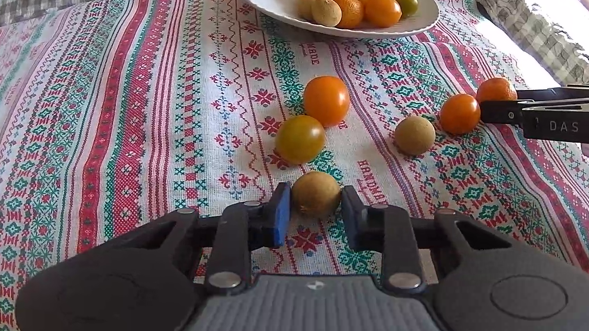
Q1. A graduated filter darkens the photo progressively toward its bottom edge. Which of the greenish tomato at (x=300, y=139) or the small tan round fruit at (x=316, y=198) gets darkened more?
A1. the small tan round fruit

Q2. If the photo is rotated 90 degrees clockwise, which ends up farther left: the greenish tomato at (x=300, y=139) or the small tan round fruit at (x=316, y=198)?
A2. the small tan round fruit

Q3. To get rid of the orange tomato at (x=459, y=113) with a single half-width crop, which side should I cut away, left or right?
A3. right

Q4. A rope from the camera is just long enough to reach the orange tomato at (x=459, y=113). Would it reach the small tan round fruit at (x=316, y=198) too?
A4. yes

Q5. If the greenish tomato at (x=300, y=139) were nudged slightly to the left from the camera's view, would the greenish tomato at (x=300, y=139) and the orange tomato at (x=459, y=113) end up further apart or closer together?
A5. further apart

